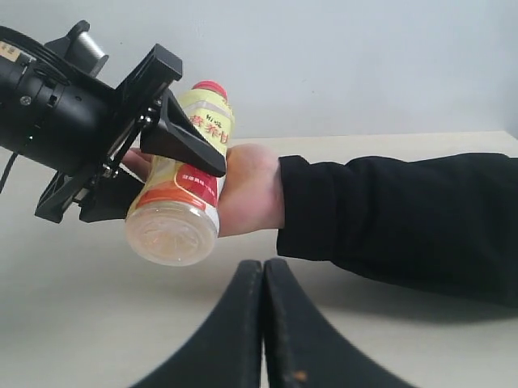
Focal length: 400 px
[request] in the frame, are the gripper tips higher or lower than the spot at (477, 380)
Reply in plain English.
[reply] The gripper tips are higher in the frame.
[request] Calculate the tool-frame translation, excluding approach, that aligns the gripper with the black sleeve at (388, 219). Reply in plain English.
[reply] It's 10.4 centimeters to the right and 6.7 centimeters down in the gripper's frame.
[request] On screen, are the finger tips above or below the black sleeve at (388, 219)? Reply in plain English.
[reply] The finger tips appear below the black sleeve at (388, 219) in the shot.
